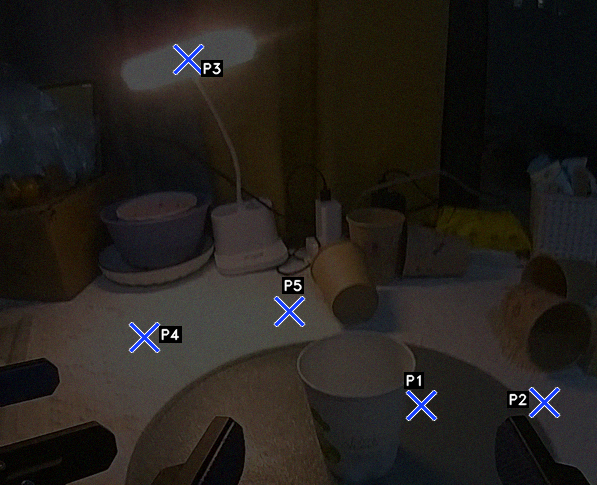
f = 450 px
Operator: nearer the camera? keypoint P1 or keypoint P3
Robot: Keypoint P1.
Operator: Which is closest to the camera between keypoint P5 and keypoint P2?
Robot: Keypoint P2.
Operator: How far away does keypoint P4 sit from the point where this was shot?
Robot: About 466 mm.
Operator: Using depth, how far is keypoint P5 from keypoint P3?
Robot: About 310 mm.
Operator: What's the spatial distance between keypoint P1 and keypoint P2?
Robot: About 109 mm.
